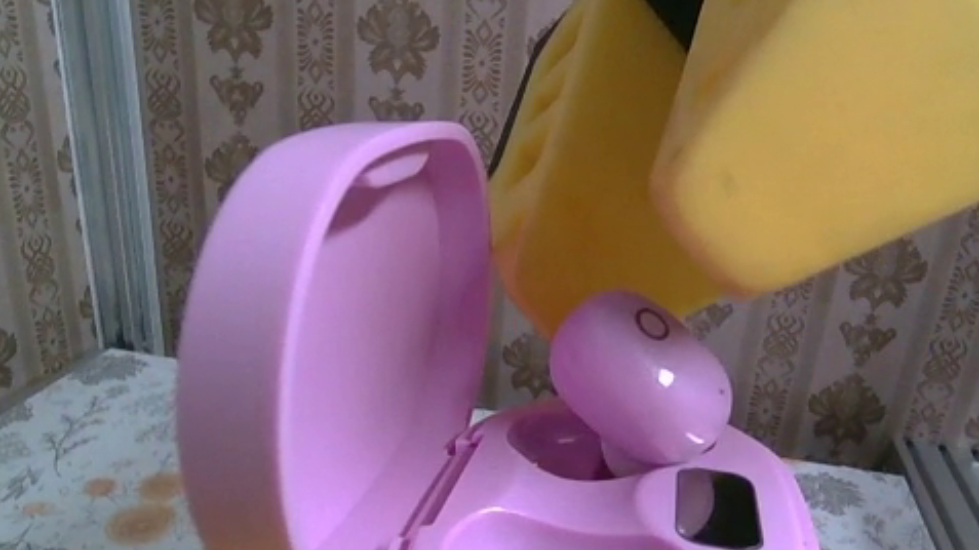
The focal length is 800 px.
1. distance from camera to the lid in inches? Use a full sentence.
Relative to the camera, the lid sits at a depth of 2.9 inches.
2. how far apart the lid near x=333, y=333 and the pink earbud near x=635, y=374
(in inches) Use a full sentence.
The vector from the lid near x=333, y=333 to the pink earbud near x=635, y=374 has a length of 1.2 inches.
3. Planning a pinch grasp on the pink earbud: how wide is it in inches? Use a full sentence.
To fit around the pink earbud, the fingers should spread 0.6 inches.
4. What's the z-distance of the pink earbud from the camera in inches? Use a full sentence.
The pink earbud lies at roughly 3.3 inches from the camera.
